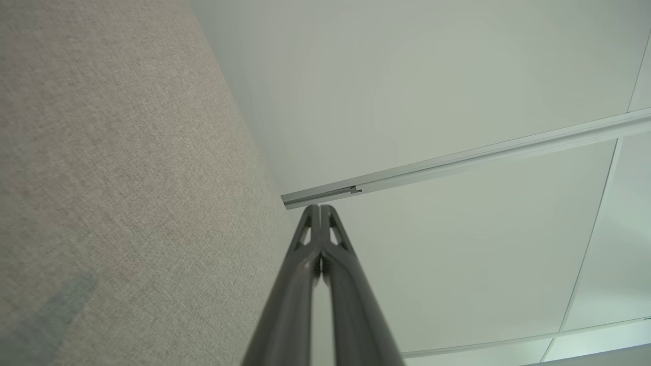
Operator: Please compute the straight-line distance between point (217, 210) and point (290, 89). (Unit: centimetres)
Robot: approximately 46.5cm
Operator: If I drew a straight line from point (200, 81) to point (231, 195), how long would it be, in centimetres?
Robot: approximately 13.7cm
Operator: point (114, 314) vs point (231, 195), which is further away
Robot: point (231, 195)
